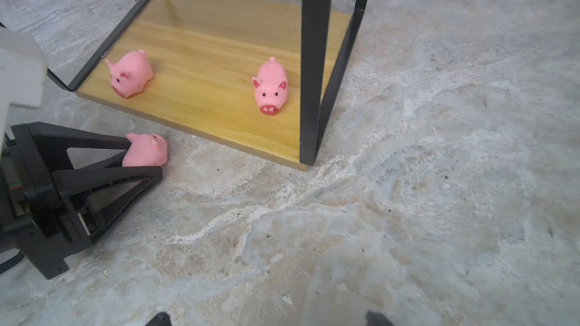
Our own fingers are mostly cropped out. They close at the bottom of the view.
In order to align with the pink pig near (148, 150), should the arm translate left or right? -> Left.
tcp to the pink pig near (148, 150) along the approach axis, how far
In inches, please. -> 6.0 inches.
In the wrist cam, what up/down offset separates the end effector's pointing axis from the pink pig near (148, 150), in inches? -> 0.6 inches up.
